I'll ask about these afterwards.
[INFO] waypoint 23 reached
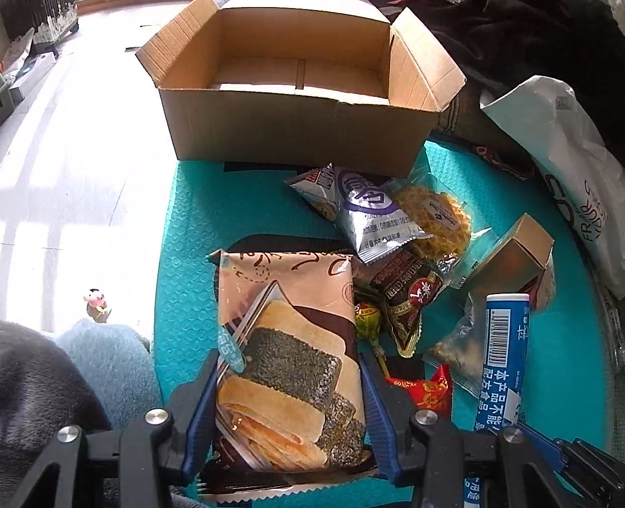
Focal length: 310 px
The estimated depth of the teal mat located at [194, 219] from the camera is 0.248 m.
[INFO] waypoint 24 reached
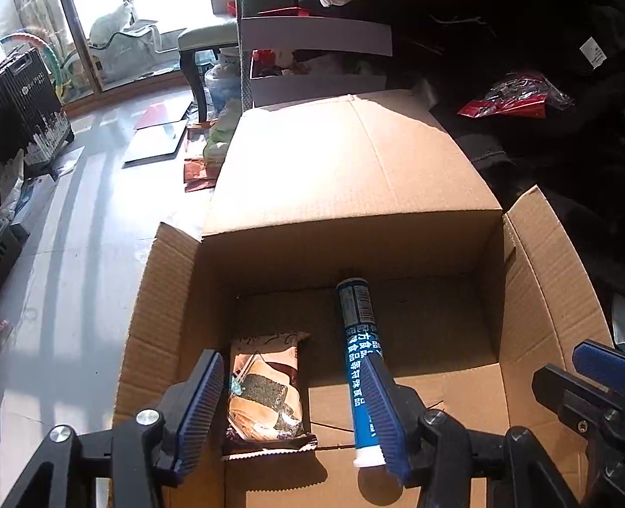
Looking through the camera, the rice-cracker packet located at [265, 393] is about 0.200 m away.
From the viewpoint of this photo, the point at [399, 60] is 0.415 m away.
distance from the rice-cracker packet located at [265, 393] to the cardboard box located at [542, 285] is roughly 0.205 m
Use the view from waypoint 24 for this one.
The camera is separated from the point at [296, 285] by 0.263 m.
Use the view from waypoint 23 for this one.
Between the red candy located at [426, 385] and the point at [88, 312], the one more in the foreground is the red candy located at [426, 385].
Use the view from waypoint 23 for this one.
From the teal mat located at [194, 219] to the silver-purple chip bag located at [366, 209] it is 0.141 m.
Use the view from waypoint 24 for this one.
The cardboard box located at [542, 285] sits 0.163 m from the camera.
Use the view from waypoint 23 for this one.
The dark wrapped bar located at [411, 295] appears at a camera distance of 0.213 m.
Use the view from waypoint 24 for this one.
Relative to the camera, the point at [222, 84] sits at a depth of 1.123 m.
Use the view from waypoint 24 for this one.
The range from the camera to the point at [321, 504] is 0.168 m.
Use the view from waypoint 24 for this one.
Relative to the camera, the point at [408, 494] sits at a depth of 0.167 m.
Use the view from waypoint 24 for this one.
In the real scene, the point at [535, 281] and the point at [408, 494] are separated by 0.175 m, point to point.
